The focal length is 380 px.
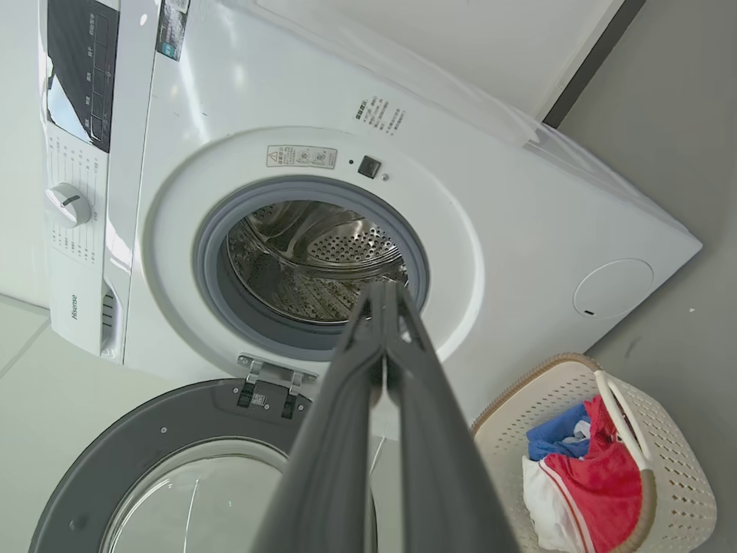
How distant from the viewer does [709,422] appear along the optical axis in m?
0.44

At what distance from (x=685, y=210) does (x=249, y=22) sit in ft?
2.16

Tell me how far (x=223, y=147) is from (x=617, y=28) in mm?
933

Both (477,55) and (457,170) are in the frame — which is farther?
(477,55)

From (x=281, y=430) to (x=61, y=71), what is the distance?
1.821ft

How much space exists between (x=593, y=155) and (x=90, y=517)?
3.539 feet

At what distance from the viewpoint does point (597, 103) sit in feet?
2.77

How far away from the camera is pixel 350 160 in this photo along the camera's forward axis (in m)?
0.45

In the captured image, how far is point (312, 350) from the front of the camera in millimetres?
660

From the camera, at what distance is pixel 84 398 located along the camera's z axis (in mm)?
1265

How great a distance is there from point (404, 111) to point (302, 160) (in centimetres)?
13.4

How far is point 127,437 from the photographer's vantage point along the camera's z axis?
1.808 ft

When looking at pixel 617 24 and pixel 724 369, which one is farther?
pixel 617 24

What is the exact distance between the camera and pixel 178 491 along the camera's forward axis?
53.8cm

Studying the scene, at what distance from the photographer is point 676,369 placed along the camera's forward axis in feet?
1.65

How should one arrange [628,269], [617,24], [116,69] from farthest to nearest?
[617,24] → [628,269] → [116,69]

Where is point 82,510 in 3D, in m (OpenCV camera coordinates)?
(-0.380, 0.311, 0.497)

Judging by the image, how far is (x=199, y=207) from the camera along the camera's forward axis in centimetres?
49.1

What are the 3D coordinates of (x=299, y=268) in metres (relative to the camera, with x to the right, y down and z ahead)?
(-0.170, -0.021, 0.938)

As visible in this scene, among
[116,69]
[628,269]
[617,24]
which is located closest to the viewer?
[116,69]

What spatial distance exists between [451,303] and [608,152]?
0.52 m

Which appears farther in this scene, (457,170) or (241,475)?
(241,475)

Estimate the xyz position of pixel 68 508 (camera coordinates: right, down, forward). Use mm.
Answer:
(-396, 306, 493)
